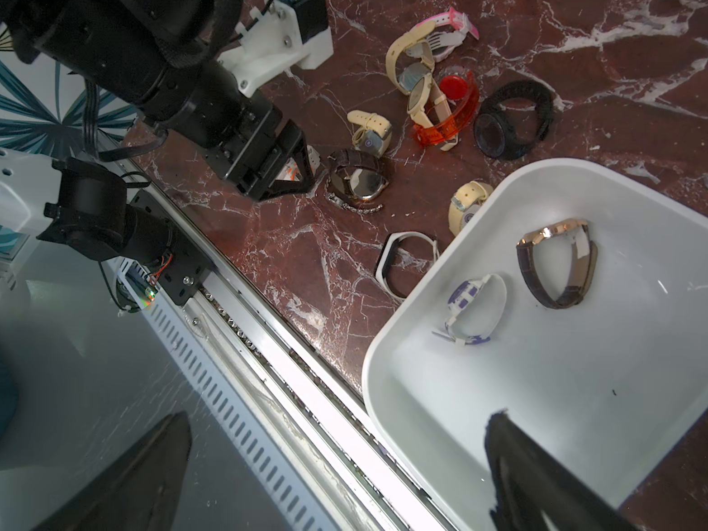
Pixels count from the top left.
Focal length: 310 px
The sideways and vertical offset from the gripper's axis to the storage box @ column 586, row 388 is 20.1 centimetres to the right and 10.8 centimetres down.
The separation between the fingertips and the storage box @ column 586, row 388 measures 25.4 centimetres.
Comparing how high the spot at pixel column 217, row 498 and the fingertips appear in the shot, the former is lower.
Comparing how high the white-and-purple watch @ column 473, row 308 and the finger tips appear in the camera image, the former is higher.
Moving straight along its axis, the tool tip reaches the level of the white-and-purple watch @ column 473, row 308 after 16.9 centimetres.
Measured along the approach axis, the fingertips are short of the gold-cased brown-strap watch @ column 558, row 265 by 17.3 centimetres.
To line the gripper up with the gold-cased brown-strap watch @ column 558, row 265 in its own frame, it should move 19.6 centimetres to the right and 3.9 centimetres down.
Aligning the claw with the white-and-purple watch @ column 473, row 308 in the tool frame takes 12.9 centimetres to the right and 7.8 centimetres down.
